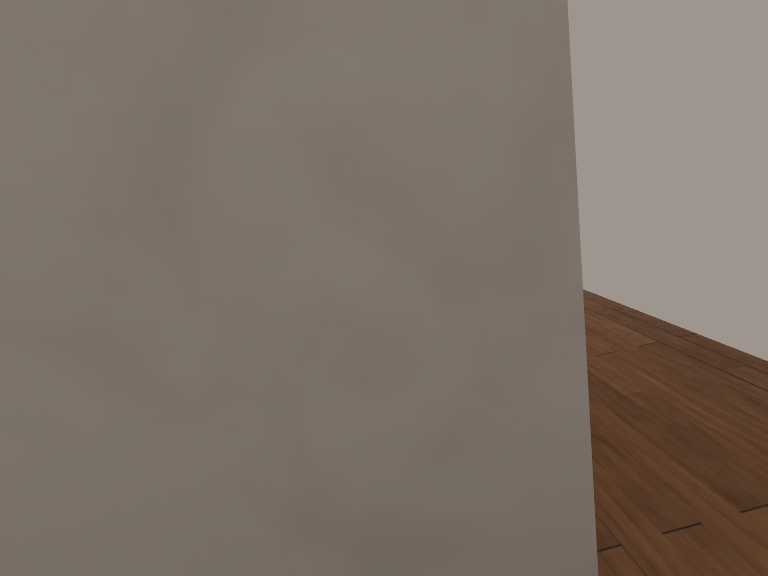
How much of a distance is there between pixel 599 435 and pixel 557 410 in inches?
45.88

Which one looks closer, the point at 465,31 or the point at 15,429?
the point at 465,31

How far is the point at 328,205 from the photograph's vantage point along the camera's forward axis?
636 mm

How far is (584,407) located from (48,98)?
0.970 m

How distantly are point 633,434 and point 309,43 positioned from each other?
5.985 feet

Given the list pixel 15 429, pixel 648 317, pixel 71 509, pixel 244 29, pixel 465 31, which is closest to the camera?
pixel 244 29

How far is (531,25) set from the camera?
617 millimetres

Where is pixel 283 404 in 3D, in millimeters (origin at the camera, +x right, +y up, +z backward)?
(-167, -194, -700)

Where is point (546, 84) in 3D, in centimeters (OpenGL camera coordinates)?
(24.7, 30.9, -63.9)

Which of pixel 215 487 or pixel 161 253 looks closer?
pixel 161 253

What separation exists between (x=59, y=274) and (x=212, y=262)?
213 millimetres

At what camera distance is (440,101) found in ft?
2.047

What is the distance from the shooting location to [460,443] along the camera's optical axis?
0.764m

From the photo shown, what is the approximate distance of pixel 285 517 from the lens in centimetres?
75.0

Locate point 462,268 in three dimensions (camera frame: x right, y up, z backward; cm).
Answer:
(12.8, 3.2, -68.8)

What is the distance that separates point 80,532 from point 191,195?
59.6cm

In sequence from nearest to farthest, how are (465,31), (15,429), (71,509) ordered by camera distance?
(465,31) < (15,429) < (71,509)

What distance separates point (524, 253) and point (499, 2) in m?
0.371

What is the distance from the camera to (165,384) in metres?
0.665

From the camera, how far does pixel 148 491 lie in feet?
2.305

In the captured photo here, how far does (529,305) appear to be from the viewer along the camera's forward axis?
2.360 feet

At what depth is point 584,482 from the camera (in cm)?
82.2

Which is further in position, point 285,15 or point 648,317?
point 648,317
